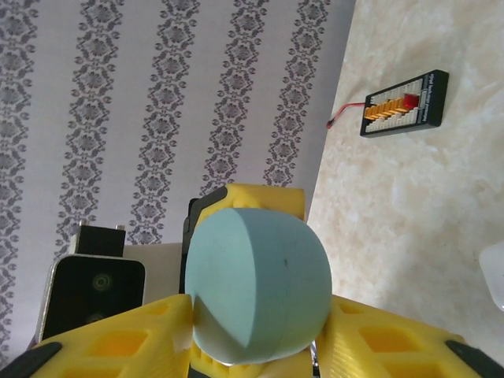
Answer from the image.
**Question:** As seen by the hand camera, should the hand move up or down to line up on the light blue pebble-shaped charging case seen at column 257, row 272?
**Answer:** Up

